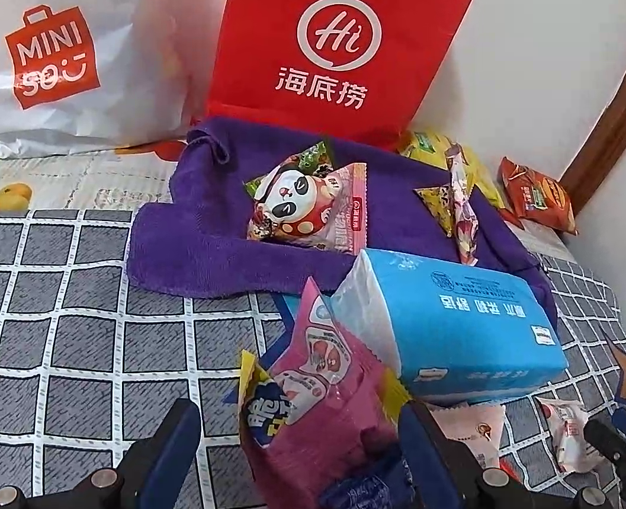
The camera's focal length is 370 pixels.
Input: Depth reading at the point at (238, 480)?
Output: 5.8 in
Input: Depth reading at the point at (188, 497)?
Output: 5.2 in
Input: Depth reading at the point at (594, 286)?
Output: 18.1 in
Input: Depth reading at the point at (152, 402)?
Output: 6.4 in
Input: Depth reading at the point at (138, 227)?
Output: 8.4 in
